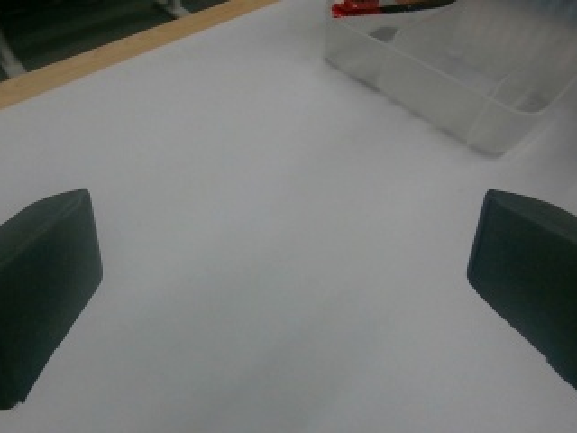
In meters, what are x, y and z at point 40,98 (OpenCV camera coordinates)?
(-0.239, -0.114, 0.357)

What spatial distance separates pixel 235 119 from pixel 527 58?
0.302 metres

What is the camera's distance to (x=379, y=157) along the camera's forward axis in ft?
1.142

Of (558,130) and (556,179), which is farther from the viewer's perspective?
(558,130)

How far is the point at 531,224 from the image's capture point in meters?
0.077

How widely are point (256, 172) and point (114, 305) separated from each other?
15.1cm

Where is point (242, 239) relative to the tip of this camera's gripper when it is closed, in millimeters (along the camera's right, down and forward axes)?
(-30, 21, 173)

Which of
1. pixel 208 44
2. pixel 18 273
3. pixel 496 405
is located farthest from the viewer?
pixel 208 44

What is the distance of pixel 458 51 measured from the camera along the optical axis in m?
0.456

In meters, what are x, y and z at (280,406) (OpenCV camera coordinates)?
(-0.005, 0.105, 0.215)

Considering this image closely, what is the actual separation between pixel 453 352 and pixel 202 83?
32.4 cm

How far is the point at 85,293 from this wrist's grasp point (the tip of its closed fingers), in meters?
0.053

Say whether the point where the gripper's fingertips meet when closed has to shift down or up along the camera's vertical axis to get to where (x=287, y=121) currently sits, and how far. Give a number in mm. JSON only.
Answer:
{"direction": "up", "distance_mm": 84}

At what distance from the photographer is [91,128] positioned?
0.337m

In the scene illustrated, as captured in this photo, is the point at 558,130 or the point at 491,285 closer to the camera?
the point at 491,285

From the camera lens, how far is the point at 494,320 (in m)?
0.262

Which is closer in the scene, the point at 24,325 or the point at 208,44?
the point at 24,325

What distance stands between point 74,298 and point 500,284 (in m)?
0.087

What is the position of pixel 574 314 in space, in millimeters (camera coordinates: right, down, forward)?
(48, 17, 70)

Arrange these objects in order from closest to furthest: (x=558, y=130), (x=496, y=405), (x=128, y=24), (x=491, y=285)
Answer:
(x=491, y=285) < (x=496, y=405) < (x=558, y=130) < (x=128, y=24)

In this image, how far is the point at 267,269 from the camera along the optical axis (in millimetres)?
267

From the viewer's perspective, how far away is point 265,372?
225 mm

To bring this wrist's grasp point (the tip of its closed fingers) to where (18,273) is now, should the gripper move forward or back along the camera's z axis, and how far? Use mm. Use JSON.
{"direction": "back", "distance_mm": 48}

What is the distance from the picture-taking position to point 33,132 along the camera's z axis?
0.326 metres

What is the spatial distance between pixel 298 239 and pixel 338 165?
0.283 feet

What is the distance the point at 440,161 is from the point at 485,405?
0.199 meters

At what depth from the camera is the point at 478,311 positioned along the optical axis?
26.5 centimetres
